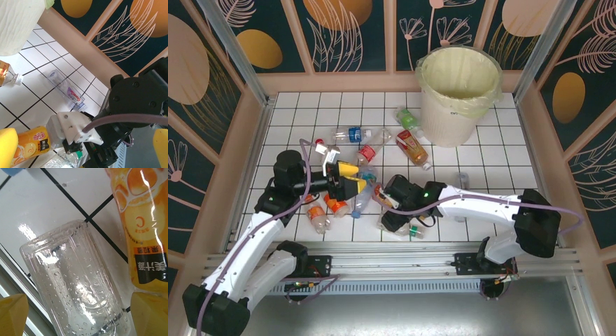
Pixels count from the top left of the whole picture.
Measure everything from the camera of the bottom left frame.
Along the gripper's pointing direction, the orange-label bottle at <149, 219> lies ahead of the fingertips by 2.9 centimeters.
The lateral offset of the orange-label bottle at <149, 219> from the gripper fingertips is 4.6 centimeters to the right.
